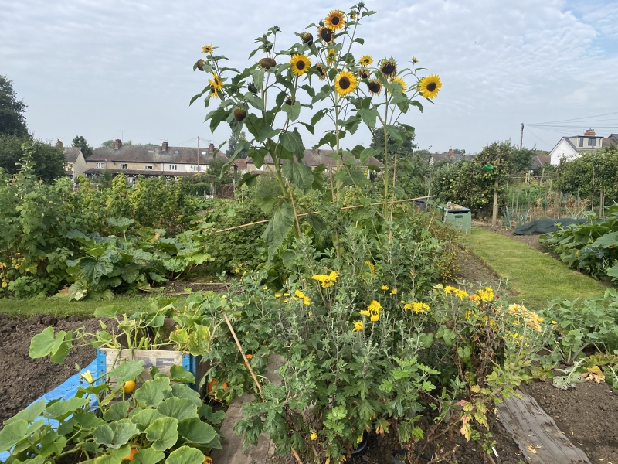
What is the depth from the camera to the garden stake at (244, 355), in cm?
158.8
